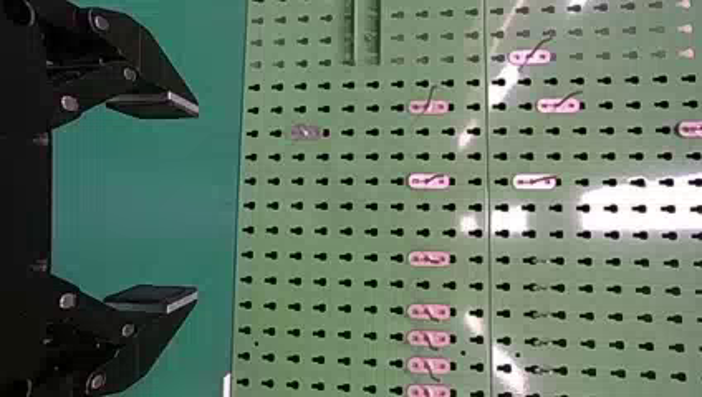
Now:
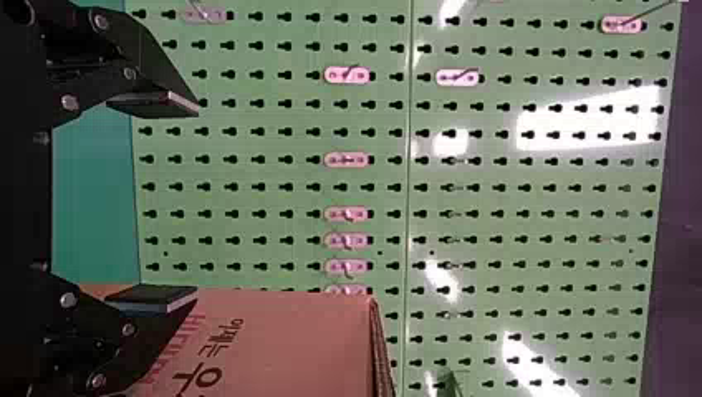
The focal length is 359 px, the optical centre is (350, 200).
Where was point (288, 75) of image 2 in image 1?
[375, 181]
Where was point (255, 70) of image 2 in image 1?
[346, 177]
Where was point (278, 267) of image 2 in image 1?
[362, 363]
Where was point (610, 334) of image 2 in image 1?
out of view
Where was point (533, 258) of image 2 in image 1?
[634, 368]
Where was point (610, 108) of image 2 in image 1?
[700, 208]
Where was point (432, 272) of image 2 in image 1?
[520, 376]
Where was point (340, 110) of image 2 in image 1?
[422, 212]
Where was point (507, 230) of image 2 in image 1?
[599, 335]
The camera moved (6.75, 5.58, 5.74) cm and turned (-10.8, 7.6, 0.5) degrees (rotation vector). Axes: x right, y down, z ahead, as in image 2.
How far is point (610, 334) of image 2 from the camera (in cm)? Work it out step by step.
Match in image 1: out of view, so can't triangulate
Estimated depth ≈ 75.5 cm
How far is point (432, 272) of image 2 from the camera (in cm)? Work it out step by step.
Match in image 1: (520, 376)
Lens distortion: small
With the camera's turn undone = (520, 376) rotated by (10.8, -7.6, -0.5) degrees = (457, 291)
Disparity in x = 457 - 432 = 25 px
Pixels from centre = 457 - 350 = 107 px
Depth = (focal length × move right - pixels from centre × move ahead) / disparity = (359 × 6.75 - 107 × 5.74) / 25 = (2423.25 - 614.18) / 25 = 1809.07 / 25 = 72.4 cm
